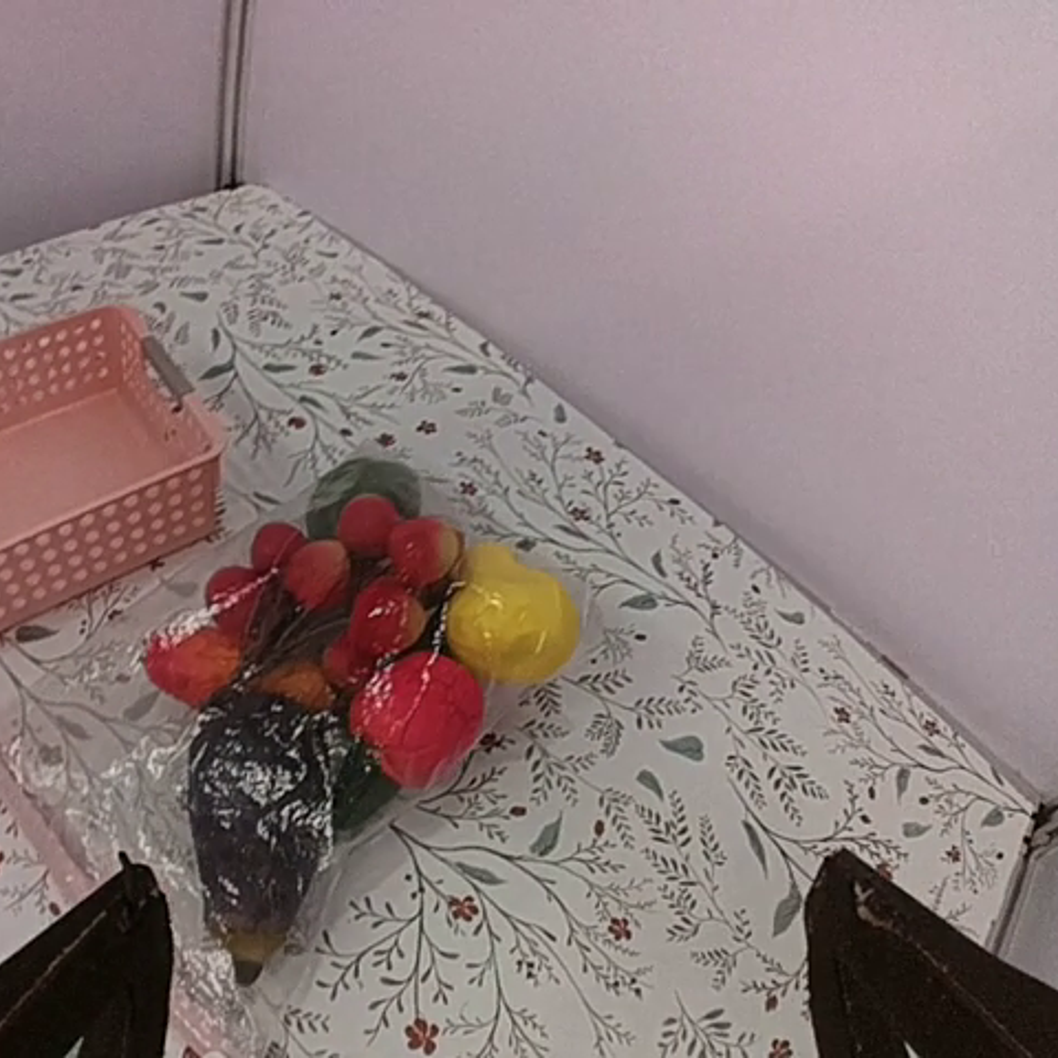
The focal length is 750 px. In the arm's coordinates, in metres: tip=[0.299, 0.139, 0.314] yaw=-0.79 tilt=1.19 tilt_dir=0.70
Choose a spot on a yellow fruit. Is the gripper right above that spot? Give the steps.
Yellow fruit: pixel (514, 622)
Spot straight below the gripper: (363, 1036)
Gap right in the picture ≈ 0.061 m
Gap up in the picture ≈ 0.199 m
Picture right, in the arm's axes = (cos(yaw), sin(yaw)) = (cos(-0.79), sin(-0.79)) = (0.704, -0.710)
Picture up, in the arm's axes = (-sin(yaw), cos(yaw)) = (0.710, 0.704)
Move = gap right * picture right + gap up * picture up = 0.061 * (0.704, -0.710) + 0.199 * (0.710, 0.704) = (0.184, 0.097) m
Target = tip + move = (0.299, 0.139) + (0.184, 0.097) = (0.483, 0.236) m
Distance to move = sqrt(0.184^2 + 0.097^2) = 0.208 m
Lined up (within 0.02 m)? 0.208 >= 0.02, so no
